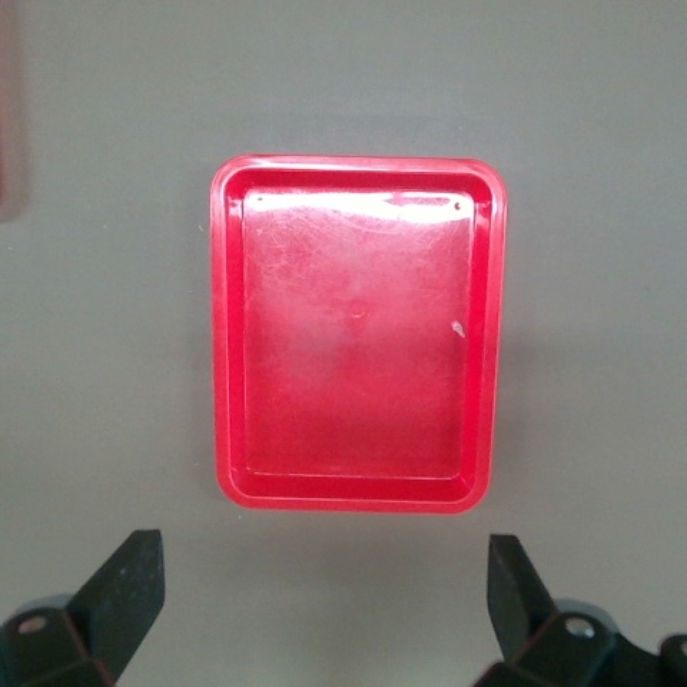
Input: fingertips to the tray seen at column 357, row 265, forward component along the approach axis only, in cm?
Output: 37.7
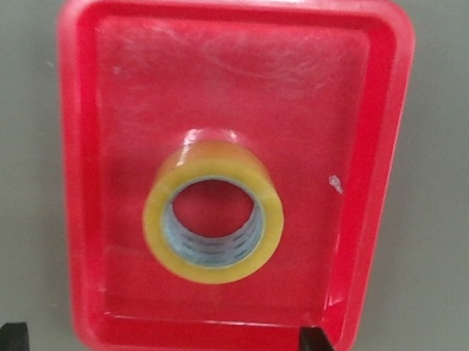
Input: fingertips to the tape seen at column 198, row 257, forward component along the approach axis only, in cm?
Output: 22.3
